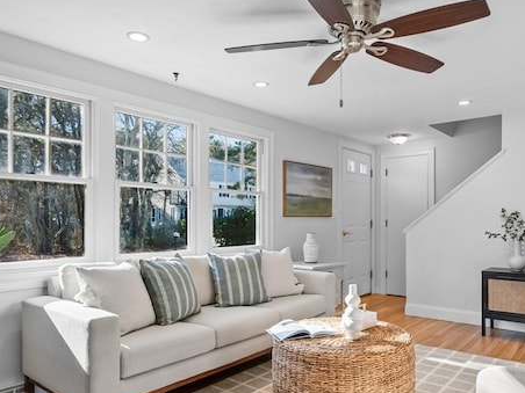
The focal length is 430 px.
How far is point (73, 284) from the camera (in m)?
2.730
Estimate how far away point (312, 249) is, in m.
4.883
